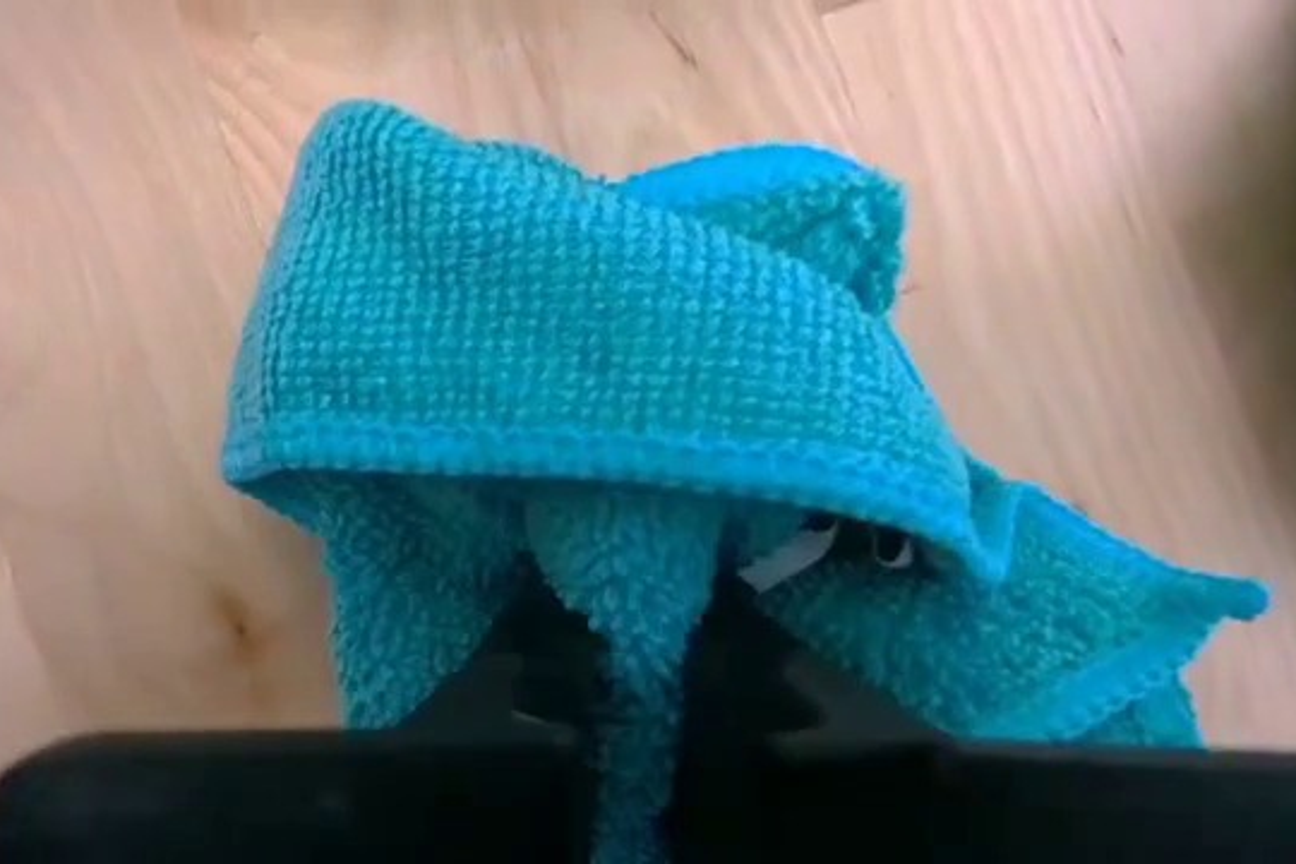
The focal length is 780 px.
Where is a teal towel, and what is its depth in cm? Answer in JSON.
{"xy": [574, 368], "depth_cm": 7.6}
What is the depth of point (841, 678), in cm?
6.8
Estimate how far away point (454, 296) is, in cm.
7.8
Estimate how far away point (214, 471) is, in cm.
10.8
